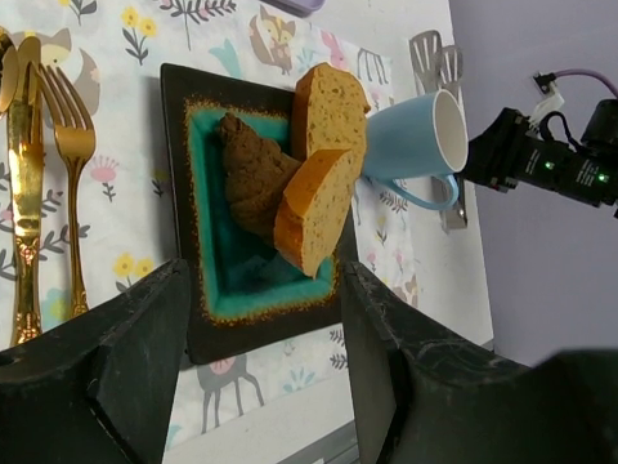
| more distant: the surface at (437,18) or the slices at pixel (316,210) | The surface at (437,18). |
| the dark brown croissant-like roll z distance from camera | 0.366 meters. |
